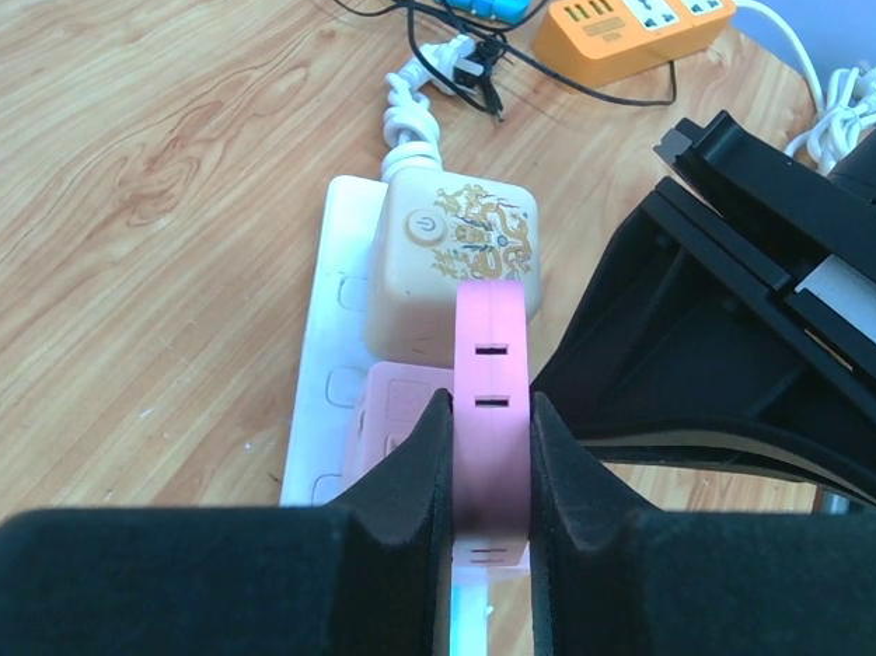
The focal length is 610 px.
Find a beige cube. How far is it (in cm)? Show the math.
Pixel: (459, 222)
Opposite edges: (372, 261), (540, 279)
Apparent span = √((540 − 372)² + (279 − 261)²) = 169 px
True span ≈ 5.9 cm
Depth = focal length × true span ÷ apparent span = 610 × 5.9 ÷ 169 = 21.3 cm
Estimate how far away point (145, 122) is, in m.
0.287
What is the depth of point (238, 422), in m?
0.248
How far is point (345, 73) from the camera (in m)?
0.340
